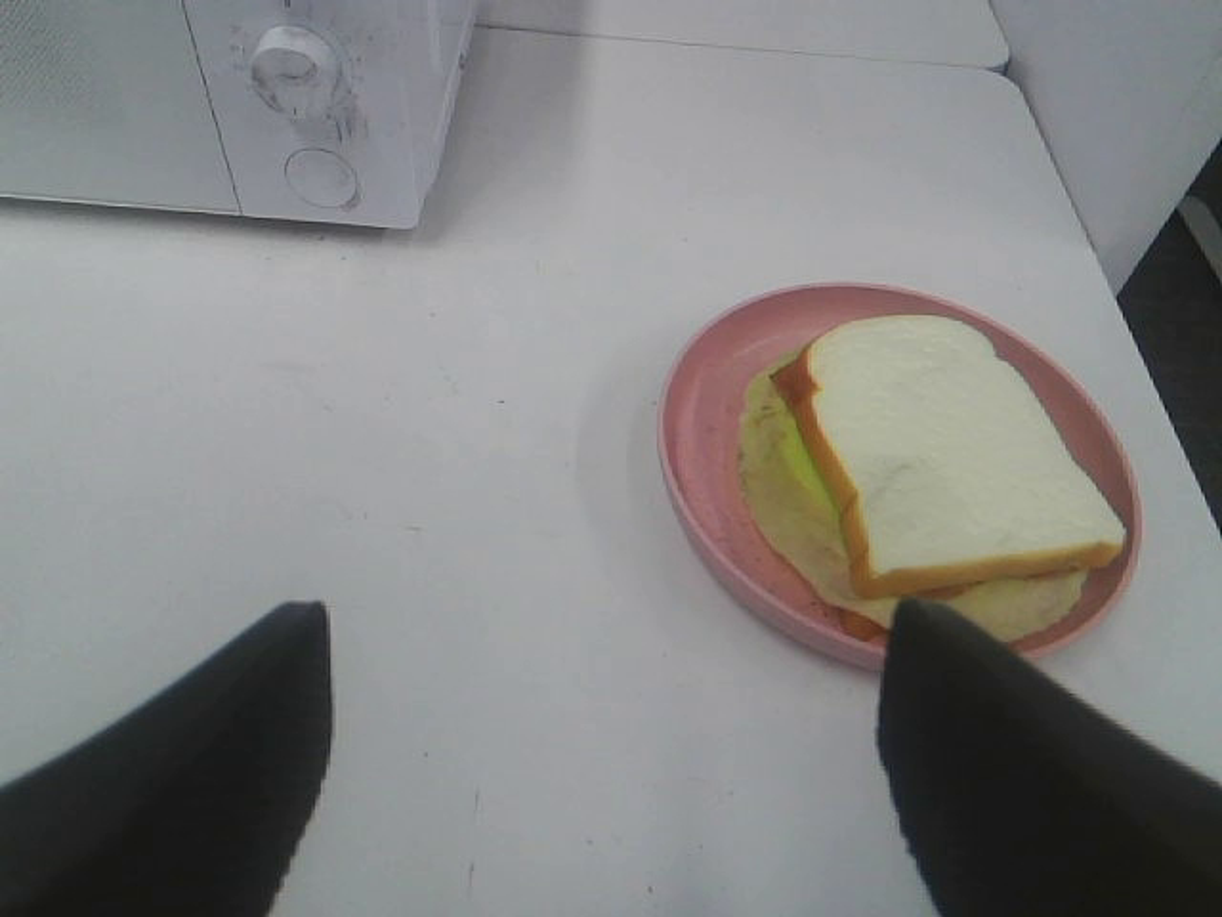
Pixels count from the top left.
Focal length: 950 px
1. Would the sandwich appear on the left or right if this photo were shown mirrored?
left
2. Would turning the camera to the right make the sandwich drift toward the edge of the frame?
no
